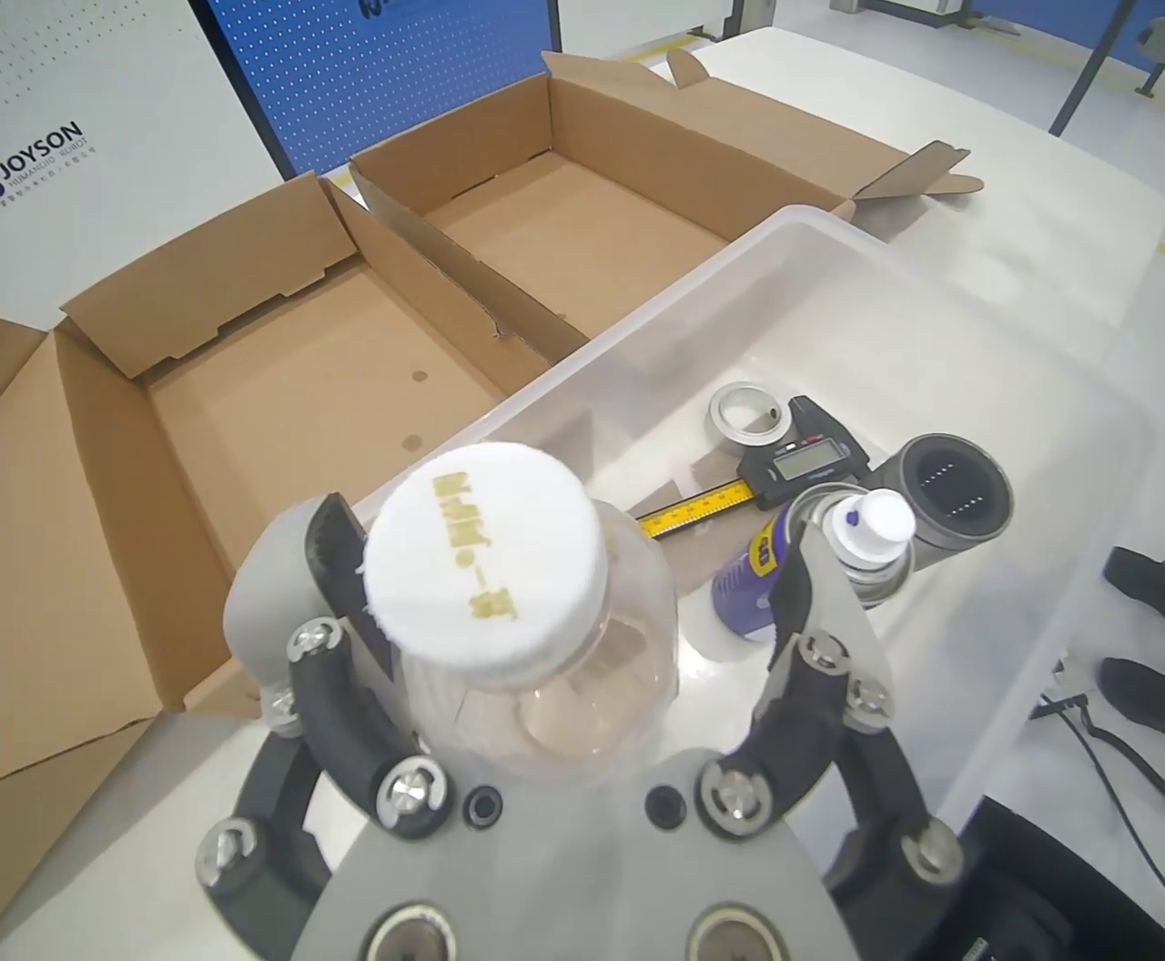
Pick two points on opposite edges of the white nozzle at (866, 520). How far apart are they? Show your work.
Actual size ≈ 2.2 cm
Opposite edges: (852, 495), (890, 561)
Apparent size = √((890 - 852)² + (561 - 495)²) = 76 px
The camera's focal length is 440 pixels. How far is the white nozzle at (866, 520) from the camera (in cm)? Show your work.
Distance from the camera = focal length · actual size / apparent size = 440 · 2.2 / 76 = 12.7 cm
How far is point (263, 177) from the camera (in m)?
1.725
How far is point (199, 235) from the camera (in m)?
0.293
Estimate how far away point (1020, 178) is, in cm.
40.1
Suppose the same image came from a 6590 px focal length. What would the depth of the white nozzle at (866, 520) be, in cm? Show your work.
Distance from the camera = focal length · actual size / apparent size = 6590 · 2.2 / 76 = 190.8 cm
